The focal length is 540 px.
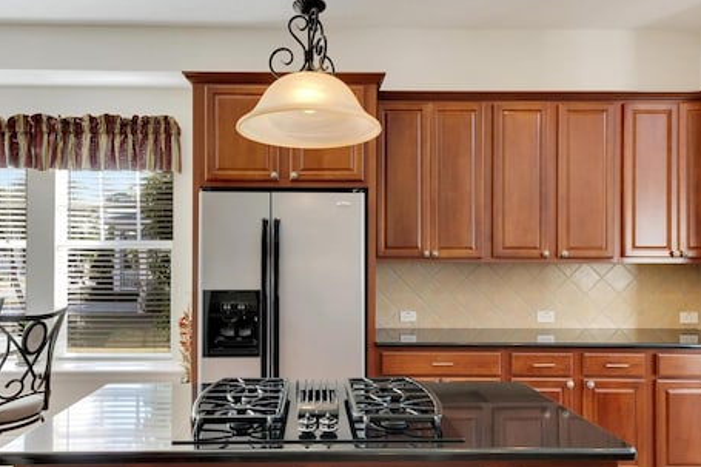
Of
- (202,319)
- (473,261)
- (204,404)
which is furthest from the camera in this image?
(473,261)

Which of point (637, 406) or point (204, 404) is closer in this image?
point (204, 404)

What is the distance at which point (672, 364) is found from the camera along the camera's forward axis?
3.27 meters

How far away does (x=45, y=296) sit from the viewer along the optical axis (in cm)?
387

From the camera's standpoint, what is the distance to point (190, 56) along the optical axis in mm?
3618

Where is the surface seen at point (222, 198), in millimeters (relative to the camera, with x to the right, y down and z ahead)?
(-736, -202, 3053)

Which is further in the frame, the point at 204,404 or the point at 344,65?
the point at 344,65

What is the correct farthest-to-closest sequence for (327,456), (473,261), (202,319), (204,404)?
(473,261) → (202,319) → (204,404) → (327,456)

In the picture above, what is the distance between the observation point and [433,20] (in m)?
3.69

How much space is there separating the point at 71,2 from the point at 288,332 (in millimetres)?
2378

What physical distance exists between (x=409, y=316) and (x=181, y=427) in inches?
99.6

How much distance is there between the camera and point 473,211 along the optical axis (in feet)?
11.6

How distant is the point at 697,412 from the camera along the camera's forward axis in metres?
3.26

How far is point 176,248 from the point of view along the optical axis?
13.1ft

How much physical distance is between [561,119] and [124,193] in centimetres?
313

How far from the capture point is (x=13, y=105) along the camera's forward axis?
3834mm

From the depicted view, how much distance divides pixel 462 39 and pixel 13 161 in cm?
329

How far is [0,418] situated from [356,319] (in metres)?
1.83

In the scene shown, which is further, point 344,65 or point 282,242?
point 344,65

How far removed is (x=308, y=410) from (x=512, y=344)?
6.46 ft

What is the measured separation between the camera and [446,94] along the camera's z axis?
139 inches

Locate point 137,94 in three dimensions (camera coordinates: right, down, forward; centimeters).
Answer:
(-158, -103, 394)

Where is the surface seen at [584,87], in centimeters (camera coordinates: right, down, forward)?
(160, -100, 384)
